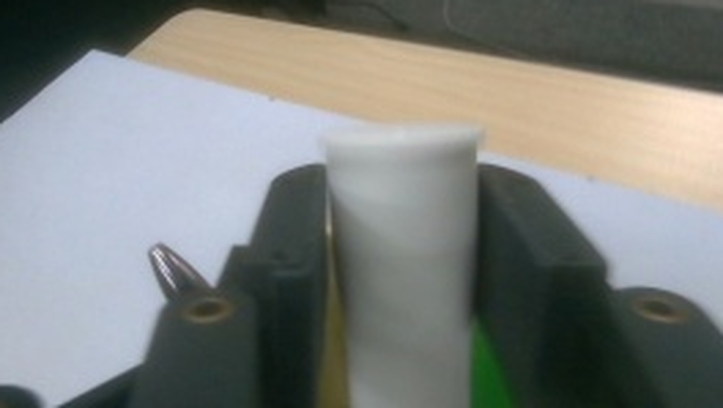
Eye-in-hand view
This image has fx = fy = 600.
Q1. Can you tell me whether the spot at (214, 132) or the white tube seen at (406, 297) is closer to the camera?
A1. The white tube seen at (406, 297) is closer.

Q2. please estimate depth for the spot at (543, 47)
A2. About 1.384 m.

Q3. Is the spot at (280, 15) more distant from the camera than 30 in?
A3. yes

